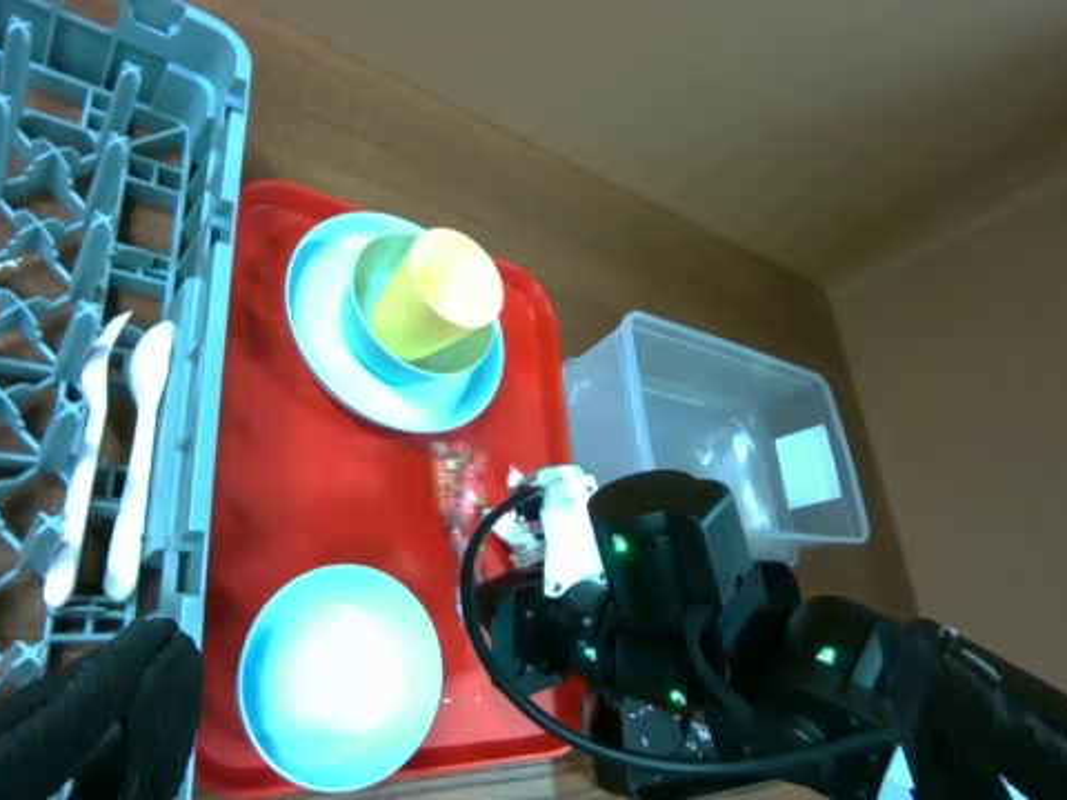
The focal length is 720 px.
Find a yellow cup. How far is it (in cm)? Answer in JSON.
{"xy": [443, 296], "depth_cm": 48.4}
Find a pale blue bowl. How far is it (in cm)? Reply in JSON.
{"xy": [338, 667], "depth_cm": 42.5}
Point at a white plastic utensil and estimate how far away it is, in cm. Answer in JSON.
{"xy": [156, 345], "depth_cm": 40.2}
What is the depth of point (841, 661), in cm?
31.4
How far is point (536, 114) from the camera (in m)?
0.740
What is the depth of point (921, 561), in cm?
93.0
